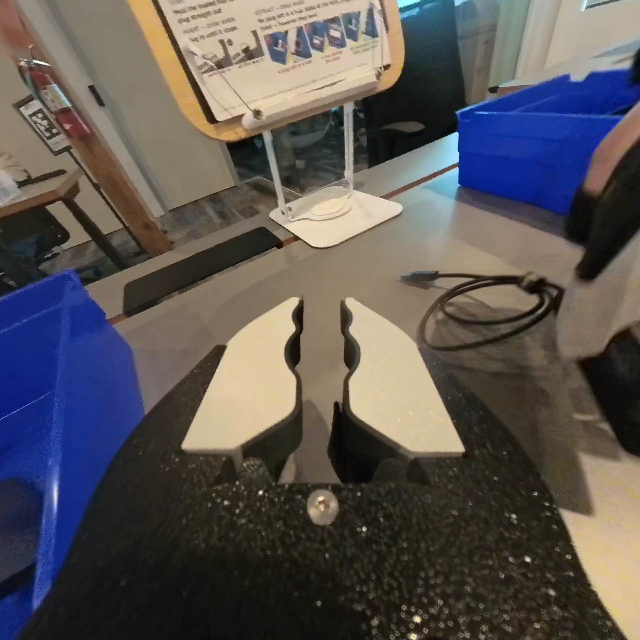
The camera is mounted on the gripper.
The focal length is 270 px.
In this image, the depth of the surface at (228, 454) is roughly 6.2 cm.
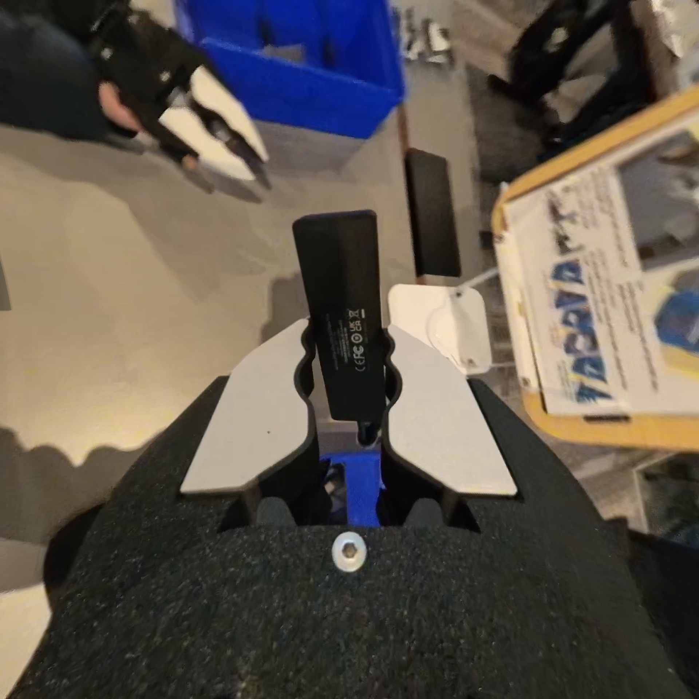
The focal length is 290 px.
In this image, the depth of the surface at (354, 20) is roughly 49.8 cm.
